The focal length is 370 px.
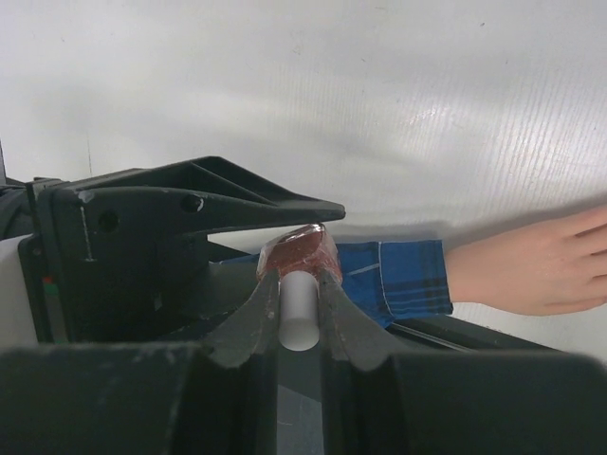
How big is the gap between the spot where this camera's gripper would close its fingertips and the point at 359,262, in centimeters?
20.5

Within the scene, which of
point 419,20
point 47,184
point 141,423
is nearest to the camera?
point 141,423

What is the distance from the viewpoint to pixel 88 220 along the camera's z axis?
125 millimetres

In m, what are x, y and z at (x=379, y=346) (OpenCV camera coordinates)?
(0.015, 0.023, 0.073)

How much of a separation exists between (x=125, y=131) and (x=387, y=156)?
0.34 metres

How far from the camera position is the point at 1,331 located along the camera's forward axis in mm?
122

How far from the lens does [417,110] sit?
0.33 meters

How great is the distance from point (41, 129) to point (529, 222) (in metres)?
0.65

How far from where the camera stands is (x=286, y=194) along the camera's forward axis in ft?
0.62

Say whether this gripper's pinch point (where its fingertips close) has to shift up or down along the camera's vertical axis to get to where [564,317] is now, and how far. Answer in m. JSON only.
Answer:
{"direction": "down", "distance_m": 0.057}

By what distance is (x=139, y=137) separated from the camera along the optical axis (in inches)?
18.56

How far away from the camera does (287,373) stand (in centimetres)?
47.0

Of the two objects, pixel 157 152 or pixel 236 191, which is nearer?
pixel 236 191

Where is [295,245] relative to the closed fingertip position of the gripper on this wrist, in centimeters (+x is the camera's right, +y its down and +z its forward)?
(-0.3, -1.2, 2.2)

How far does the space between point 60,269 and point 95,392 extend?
0.12m

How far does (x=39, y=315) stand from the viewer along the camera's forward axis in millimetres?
133

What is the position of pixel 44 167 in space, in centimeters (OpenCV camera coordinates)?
(-40.6, -10.2, 57.0)

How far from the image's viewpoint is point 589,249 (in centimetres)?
27.3

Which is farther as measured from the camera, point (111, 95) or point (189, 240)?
point (111, 95)

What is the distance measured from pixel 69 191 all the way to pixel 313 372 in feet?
1.27

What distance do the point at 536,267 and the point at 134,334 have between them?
28.4 centimetres

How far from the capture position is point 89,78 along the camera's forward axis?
0.48 metres

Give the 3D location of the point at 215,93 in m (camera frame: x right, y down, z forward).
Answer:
(-0.098, -0.154, 0.407)

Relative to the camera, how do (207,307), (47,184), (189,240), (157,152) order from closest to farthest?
(47,184), (207,307), (189,240), (157,152)

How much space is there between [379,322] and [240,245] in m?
0.19

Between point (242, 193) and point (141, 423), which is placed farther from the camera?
point (242, 193)

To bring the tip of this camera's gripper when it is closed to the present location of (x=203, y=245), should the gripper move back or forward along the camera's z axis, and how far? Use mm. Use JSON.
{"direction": "forward", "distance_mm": 60}
